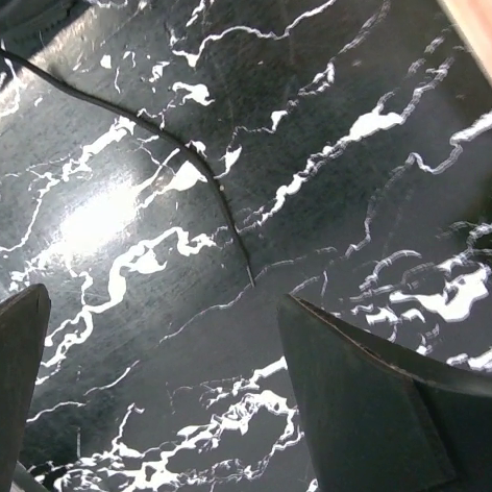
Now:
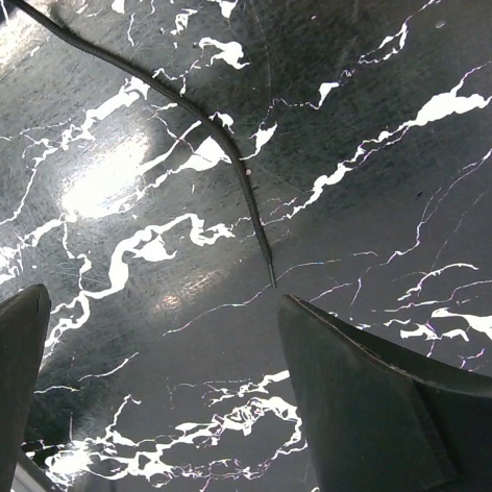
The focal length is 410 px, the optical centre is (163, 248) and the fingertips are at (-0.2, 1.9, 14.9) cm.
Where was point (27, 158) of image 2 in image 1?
[33, 191]
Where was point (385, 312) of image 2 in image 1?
[350, 299]
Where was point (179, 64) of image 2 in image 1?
[158, 104]
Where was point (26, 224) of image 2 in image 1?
[33, 249]
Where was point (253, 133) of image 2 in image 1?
[223, 156]
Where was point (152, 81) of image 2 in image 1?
[137, 119]
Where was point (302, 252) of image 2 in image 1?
[274, 253]
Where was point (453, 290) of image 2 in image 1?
[403, 274]
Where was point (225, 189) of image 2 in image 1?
[204, 204]
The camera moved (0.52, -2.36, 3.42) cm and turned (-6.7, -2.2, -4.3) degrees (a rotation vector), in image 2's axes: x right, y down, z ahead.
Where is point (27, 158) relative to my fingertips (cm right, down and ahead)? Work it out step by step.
Same point in image 1: (33, 191)
Lens distortion: small
With the camera's turn undone = (33, 191) rotated by (6.7, 2.2, 4.3) degrees = (54, 133)
Parallax in x = 54 - 27 = 27 px
Pixels from centre = 54 - 163 = -109 px
Depth = (focal length * move right - pixels from centre * move ahead) / parallax = (410 * 0.52 - (-109) * 3.42) / 27 = (213.2 - (-372.78)) / 27 = 585.98 / 27 = 21.7 cm
Right of the camera = (x - centre x) * depth / focal length = (27 - 163) * 21.7 / 410 = -7.2 cm
Down from the camera = (y - centre y) * depth / focal length = (158 - 248) * 21.7 / 410 = -4.8 cm
Offset = (right, down, depth) - fingertips = (-7.2, -4.8, 21.7) - (-0.2, 1.9, 14.9) = (-7.0, -6.7, 6.8) cm
Between the fingers? no
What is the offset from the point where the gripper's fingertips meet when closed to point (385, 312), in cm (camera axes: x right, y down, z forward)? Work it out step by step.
Same point in image 1: (350, 299)
Lens distortion: small
With the camera's turn undone = (350, 299) rotated by (6.7, 2.2, 4.3) degrees = (365, 266)
Parallax in y = 266 - 312 = -46 px
Pixels from centre = 266 - 248 = 18 px
Depth = (focal length * move down - pixels from centre * move ahead) / parallax = (410 * (-2.36) - 18 * 3.42) / (-46) = (-967.6 - 61.56) / (-46) = -1029.16 / (-46) = 22.4 cm
Right of the camera = (x - centre x) * depth / focal length = (385 - 163) * 22.4 / 410 = 12.1 cm
Down from the camera = (y - centre y) * depth / focal length = (312 - 248) * 22.4 / 410 = 3.5 cm
Offset = (right, down, depth) - fingertips = (12.1, 3.5, 22.4) - (-0.2, 1.9, 14.9) = (12.3, 1.6, 7.5) cm
Between the fingers? no
